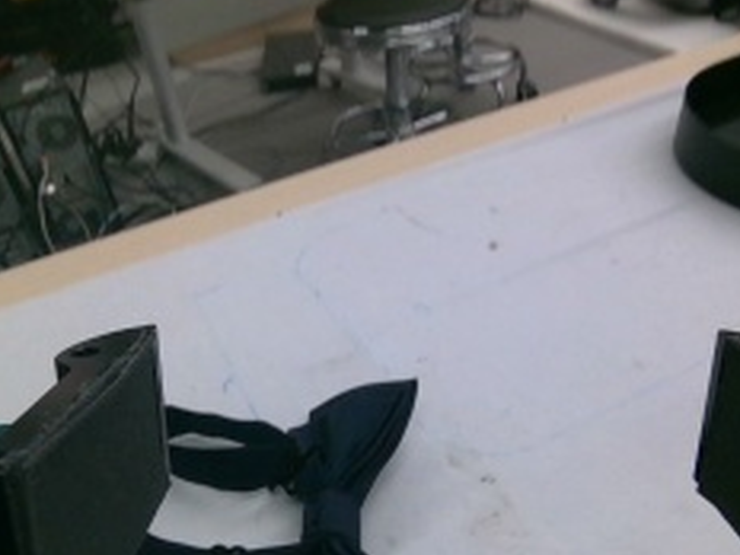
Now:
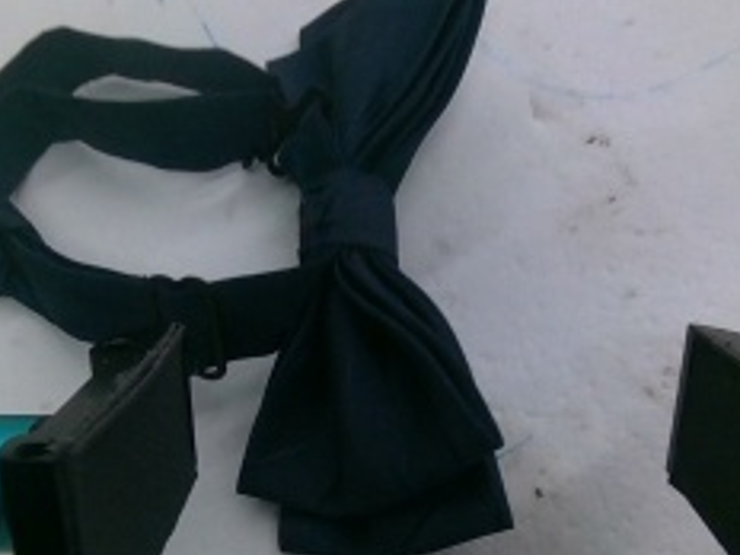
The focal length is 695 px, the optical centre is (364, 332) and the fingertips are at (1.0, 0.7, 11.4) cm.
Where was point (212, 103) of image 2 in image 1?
[252, 452]
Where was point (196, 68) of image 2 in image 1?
[245, 431]
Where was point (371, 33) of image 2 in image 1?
[350, 414]
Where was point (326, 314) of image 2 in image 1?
out of view
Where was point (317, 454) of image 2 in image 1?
out of view
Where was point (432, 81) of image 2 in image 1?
[383, 441]
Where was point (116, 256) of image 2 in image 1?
[189, 540]
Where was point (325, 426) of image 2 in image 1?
out of view
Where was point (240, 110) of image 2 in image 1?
[271, 456]
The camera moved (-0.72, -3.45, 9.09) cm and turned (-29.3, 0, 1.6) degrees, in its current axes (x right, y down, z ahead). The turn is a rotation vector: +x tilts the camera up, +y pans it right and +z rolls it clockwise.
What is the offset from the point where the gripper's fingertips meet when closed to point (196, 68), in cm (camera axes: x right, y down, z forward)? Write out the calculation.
Same point in image 1: (245, 431)
Lens distortion: small
Without the rotation = (245, 431) rotated by (29.3, 0, -1.6) degrees = (236, 66)
Disparity in x = 236 − 196 = 40 px
Pixels from centre = 236 − 364 = -128 px
Depth = (focal length × move right − pixels from centre × move ahead) ÷ disparity = (695 × (-0.72) − (-128) × 9.09) ÷ 40 = (-500.4 − (-1163.52)) ÷ 40 = 663.12 ÷ 40 = 16.6 cm
Right of the camera = (x − centre x) × depth ÷ focal length = (196 − 364) × 16.6 ÷ 695 = -4.0 cm
Down from the camera = (y − centre y) × depth ÷ focal length = (68 − 332) × 16.6 ÷ 695 = -6.3 cm
From the fingertips = (right, down, depth) − fingertips = (-4.0, -6.3, 16.6) − (1.0, 0.7, 11.4) = (-5.0, -7.0, 5.2) cm
Is that point where the fingertips would close? no
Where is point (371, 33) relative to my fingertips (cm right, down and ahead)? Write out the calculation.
Same point in image 1: (350, 414)
Lens distortion: small
Without the rotation = (350, 414) rotated by (29.3, 0, -1.6) degrees = (346, 44)
Disparity in x = 346 − 371 = -25 px
Pixels from centre = 346 − 364 = -18 px
Depth = (focal length × move right − pixels from centre × move ahead) ÷ disparity = (695 × (-0.72) − (-18) × 9.09) ÷ (-25) = (-500.4 − (-163.62)) ÷ (-25) = -336.78 ÷ (-25) = 13.5 cm
Right of the camera = (x − centre x) × depth ÷ focal length = (371 − 364) × 13.5 ÷ 695 = 0.1 cm
Down from the camera = (y − centre y) × depth ÷ focal length = (33 − 332) × 13.5 ÷ 695 = -5.8 cm
From the fingertips = (right, down, depth) − fingertips = (0.1, -5.8, 13.5) − (1.0, 0.7, 11.4) = (-0.9, -6.5, 2.1) cm
Is that point where the fingertips would close? no
